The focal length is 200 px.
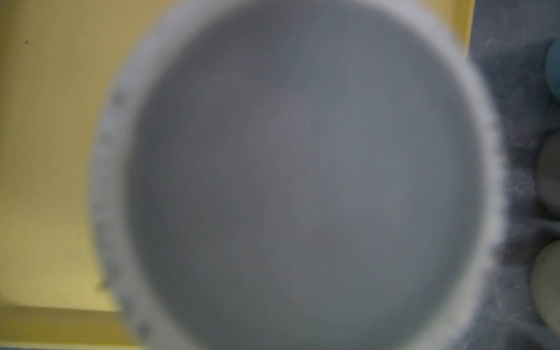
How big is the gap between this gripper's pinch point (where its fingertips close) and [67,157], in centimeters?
13.2

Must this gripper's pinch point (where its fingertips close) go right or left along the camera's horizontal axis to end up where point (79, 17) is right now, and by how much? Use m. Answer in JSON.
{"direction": "left", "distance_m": 0.110}

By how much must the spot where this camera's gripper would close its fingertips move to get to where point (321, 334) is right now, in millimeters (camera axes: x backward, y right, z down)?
(30, 15, -3)

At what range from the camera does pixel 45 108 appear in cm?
10.6

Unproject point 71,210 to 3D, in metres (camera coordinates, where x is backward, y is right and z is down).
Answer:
(-0.108, -0.115, 0.017)

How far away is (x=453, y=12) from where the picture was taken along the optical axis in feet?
0.47

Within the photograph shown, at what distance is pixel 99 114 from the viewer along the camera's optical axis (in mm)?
110

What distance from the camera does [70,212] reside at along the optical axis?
10.8 cm

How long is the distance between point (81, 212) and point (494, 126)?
0.29 m

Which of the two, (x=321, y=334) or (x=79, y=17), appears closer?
(x=321, y=334)

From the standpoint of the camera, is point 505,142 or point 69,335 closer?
point 69,335

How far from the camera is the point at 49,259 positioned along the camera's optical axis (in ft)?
0.35

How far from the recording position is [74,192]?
10.9 cm

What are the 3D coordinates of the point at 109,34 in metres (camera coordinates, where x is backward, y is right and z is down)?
(-0.111, -0.096, -0.077)

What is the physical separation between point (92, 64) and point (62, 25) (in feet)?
0.08

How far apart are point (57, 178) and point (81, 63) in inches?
2.40

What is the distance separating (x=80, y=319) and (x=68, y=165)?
0.08 meters

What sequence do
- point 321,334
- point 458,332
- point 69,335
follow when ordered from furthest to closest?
point 458,332, point 69,335, point 321,334

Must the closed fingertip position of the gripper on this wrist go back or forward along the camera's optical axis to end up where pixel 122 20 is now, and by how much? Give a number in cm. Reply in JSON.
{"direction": "forward", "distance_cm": 1.8}

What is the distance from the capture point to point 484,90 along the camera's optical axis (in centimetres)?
15.4

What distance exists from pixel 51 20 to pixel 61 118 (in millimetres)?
50

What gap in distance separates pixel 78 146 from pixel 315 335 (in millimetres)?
145

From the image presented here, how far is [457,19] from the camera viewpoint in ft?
0.46

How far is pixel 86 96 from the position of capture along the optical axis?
109 mm

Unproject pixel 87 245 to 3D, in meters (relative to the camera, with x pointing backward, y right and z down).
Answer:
(-0.110, -0.107, 0.035)

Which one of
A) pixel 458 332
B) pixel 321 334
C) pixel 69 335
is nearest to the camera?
pixel 321 334
